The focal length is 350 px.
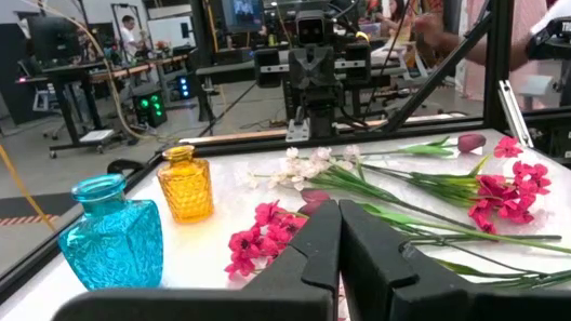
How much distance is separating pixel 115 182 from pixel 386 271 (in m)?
0.338

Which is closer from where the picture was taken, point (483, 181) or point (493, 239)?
point (493, 239)

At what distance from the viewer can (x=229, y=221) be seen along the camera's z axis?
1.678ft

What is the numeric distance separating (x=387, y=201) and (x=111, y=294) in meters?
0.491

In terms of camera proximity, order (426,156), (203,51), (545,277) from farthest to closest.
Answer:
(203,51)
(426,156)
(545,277)

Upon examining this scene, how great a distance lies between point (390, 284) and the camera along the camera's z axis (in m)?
0.061

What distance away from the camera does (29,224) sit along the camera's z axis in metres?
2.524

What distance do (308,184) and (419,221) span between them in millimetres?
207

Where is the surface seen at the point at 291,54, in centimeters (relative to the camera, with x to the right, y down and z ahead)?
(1.0, -16.8, 55.5)

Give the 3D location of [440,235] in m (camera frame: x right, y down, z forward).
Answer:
(0.183, 0.088, 0.401)

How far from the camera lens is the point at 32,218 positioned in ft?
8.501

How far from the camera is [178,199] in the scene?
0.515m

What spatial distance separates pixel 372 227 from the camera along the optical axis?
0.084 m

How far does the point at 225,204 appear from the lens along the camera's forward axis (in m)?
0.563

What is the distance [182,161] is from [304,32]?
285 mm

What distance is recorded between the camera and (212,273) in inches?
15.85

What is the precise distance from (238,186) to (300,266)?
0.561 m

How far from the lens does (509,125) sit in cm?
67.4

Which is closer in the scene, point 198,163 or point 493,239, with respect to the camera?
point 493,239

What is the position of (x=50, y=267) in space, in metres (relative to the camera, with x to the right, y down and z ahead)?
(-0.298, 0.136, 0.459)

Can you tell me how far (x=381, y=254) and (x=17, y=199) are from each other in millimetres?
3659

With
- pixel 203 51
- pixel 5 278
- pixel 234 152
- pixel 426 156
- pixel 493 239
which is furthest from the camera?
pixel 203 51

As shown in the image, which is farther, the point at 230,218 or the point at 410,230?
the point at 230,218
